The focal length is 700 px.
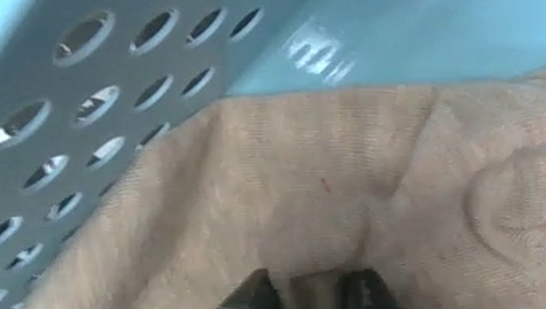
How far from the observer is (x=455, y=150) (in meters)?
0.131

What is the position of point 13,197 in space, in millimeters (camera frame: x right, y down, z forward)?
(-38, 7, 108)

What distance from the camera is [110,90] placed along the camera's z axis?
0.107m

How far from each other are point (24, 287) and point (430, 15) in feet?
0.329

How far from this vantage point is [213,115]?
0.146 m

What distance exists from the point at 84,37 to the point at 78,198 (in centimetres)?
5.2

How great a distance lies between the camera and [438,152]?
132 mm

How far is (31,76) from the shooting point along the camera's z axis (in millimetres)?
83

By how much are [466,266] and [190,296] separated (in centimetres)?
6.1

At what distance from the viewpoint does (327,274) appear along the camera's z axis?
146mm

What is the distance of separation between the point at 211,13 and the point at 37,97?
0.031 metres

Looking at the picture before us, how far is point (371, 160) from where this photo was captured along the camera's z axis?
13.8cm

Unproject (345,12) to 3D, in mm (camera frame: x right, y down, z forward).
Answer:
(15, -28, 139)

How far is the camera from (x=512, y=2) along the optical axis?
0.130 meters
